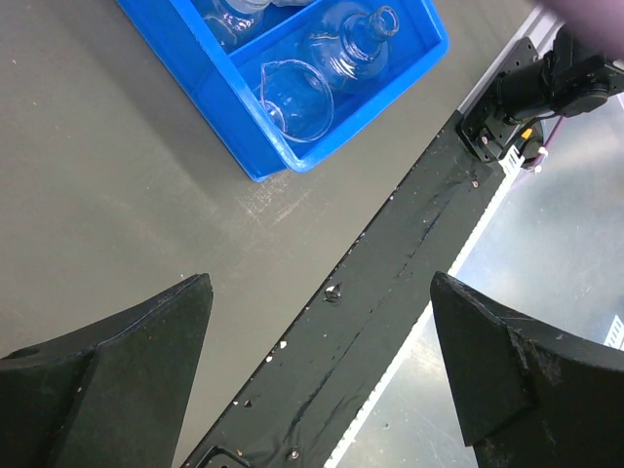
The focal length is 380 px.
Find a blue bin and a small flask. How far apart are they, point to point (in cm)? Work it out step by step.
Blue bin: pixel (219, 80), depth ~ 24.6 cm
Small flask: pixel (345, 44), depth ~ 30.4 cm
Offset across the image ~ 10.1 cm
Depth offset = 30.4 - 24.6 = 5.8 cm
Total distance = sqrt(offset across the image**2 + depth offset**2) = sqrt(10.1**2 + 5.8**2) = 11.6 cm
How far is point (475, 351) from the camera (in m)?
0.105
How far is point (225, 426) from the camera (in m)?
0.313
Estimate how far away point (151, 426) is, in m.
0.098
